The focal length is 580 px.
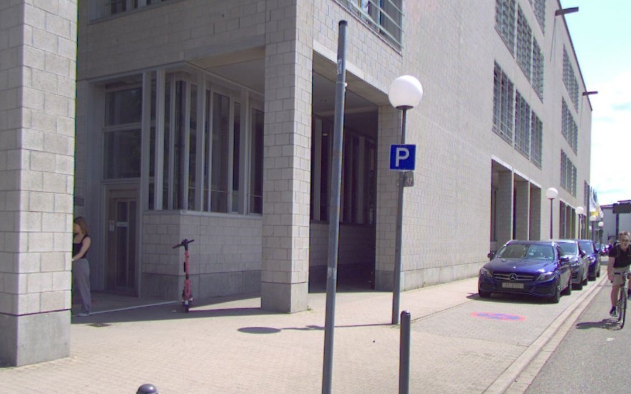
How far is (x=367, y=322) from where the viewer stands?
30.7 feet

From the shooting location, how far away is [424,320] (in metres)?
10.1

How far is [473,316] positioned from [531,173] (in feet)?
83.9

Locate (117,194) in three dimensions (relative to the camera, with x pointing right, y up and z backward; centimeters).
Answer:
(-461, 6, -1318)

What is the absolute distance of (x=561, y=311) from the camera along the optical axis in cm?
1212

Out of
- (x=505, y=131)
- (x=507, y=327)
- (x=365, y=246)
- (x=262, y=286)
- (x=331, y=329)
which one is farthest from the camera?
(x=505, y=131)

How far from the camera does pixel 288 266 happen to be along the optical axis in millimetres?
10319

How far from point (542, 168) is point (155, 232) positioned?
1276 inches

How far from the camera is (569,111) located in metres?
54.1

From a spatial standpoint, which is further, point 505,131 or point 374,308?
point 505,131

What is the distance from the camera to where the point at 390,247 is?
15283 millimetres

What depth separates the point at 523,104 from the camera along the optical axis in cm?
3435

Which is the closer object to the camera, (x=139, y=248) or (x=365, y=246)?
(x=139, y=248)

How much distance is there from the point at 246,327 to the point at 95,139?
23.6 ft

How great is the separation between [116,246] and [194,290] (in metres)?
2.72

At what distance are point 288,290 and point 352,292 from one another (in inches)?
159

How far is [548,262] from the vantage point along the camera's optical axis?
1438 centimetres

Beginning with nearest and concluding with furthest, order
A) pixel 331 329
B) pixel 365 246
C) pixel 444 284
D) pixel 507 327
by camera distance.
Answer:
pixel 331 329
pixel 507 327
pixel 444 284
pixel 365 246

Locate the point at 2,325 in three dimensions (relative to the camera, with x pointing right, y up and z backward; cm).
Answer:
(-315, -124, -553)

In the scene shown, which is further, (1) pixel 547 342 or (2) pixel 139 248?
(2) pixel 139 248

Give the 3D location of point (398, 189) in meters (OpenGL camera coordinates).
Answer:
(2.10, 0.17, -15.21)

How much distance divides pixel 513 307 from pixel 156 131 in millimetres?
8206

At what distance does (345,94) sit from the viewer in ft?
13.3
